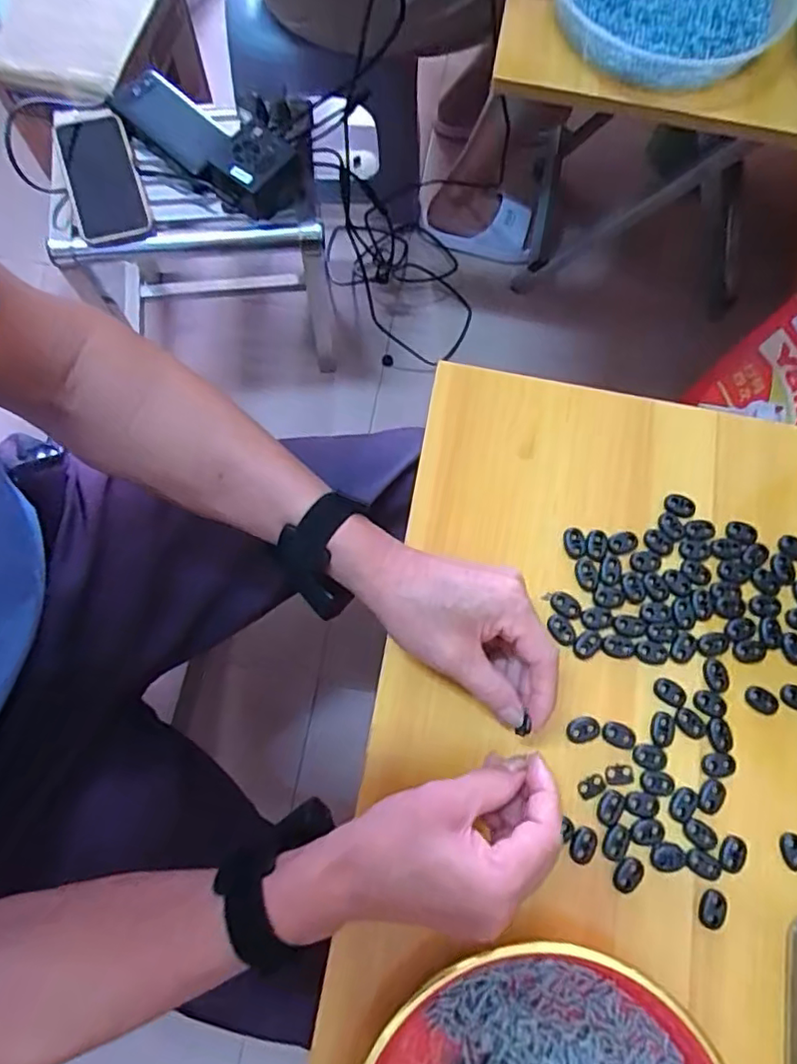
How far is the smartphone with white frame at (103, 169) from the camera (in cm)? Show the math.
Opposite edges: (84, 110), (119, 242)
Actual size ≈ 14.9 cm
Size in the image = √((119 − 84)² + (242 − 110)²) = 137 px
Focal length ≈ 610 px
Depth = focal length × actual size / size in the image = 610 × 14.9 / 137 = 66.3 cm
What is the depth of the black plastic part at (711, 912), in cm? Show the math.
Opposite edges: (712, 888), (712, 930)
Actual size ≈ 2.7 cm
Size in the image = 930 − 888 = 42 px
Depth = focal length × actual size / size in the image = 610 × 2.7 / 42 = 39.2 cm
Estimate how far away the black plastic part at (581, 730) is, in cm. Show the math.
Opposite edges: (566, 730), (600, 730)
Actual size ≈ 2.3 cm
Size in the image = 600 − 566 = 34 px
Depth = focal length × actual size / size in the image = 610 × 2.3 / 34 = 41.3 cm
